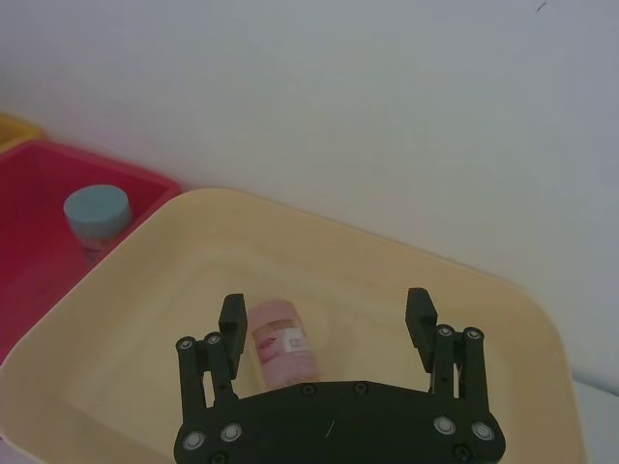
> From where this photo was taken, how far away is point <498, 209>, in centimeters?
The camera sees point <498, 209> at a depth of 29.3 cm.
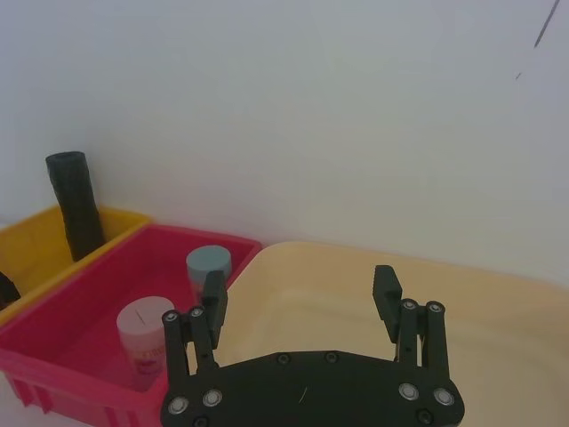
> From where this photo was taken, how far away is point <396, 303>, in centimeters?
The camera sees point <396, 303> at a depth of 15.5 cm.
